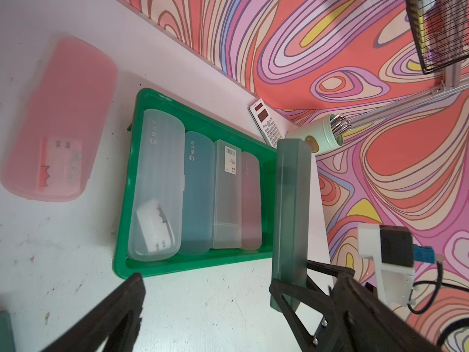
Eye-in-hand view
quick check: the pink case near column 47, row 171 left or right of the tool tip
left
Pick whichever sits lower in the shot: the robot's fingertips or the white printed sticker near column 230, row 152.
The robot's fingertips
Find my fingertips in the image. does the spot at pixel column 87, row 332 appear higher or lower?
Lower
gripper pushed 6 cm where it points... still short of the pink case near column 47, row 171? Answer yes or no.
Yes
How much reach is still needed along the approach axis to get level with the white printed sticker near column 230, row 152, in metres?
0.351
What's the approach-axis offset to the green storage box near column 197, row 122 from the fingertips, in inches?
12.0
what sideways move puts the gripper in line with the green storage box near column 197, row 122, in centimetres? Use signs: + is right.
-7.5
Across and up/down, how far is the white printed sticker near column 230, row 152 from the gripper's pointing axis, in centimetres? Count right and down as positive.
[-1.7, 7.2]
